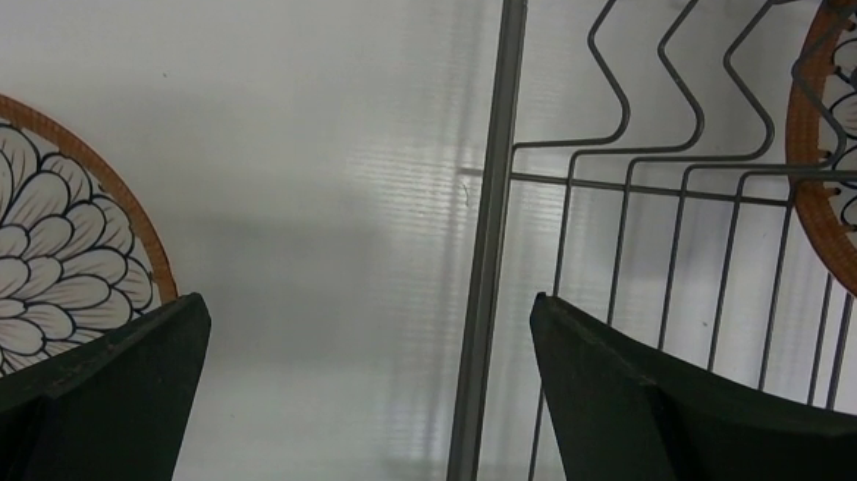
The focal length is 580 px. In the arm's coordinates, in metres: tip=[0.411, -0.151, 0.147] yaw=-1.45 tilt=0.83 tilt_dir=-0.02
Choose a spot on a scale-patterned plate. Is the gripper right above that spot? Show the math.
Scale-patterned plate: at (43, 257)
Where the gripper would land: (334, 261)
Error right in the picture ≈ -0.130 m
Error up in the picture ≈ 0.005 m
Picture right, in the arm's axes = (cos(yaw), sin(yaw)) = (cos(-1.45), sin(-1.45)) = (0.121, -0.993)
Picture up, in the arm's axes = (-sin(yaw), cos(yaw)) = (0.993, 0.121)
Move = error right · picture right + error up · picture up = -0.130 · (0.121, -0.993) + 0.005 · (0.993, 0.121) = (-0.011, 0.130) m
Goal = tip + move = (0.411, -0.151) + (-0.011, 0.130) = (0.400, -0.021) m
Distance to move = √((-0.011)² + 0.130²) = 0.130 m
Lined up (within 0.02 m)? 0.130 ≥ 0.02, so no
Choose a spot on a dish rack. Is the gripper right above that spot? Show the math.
Dish rack: at (659, 220)
Where the gripper would land: (334, 261)
Error right in the picture ≈ 0.172 m
Error up in the picture ≈ 0.019 m
Picture right, in the arm's axes = (cos(yaw), sin(yaw)) = (cos(-1.45), sin(-1.45)) = (0.121, -0.993)
Picture up, in the arm's axes = (-sin(yaw), cos(yaw)) = (0.993, 0.121)
Move = error right · picture right + error up · picture up = 0.172 · (0.121, -0.993) + 0.019 · (0.993, 0.121) = (0.040, -0.168) m
Goal = tip + move = (0.411, -0.151) + (0.040, -0.168) = (0.451, -0.319) m
Distance to move = √(0.040² + (-0.168)²) = 0.173 m
Lined up (within 0.02 m)? 0.173 ≥ 0.02, so no
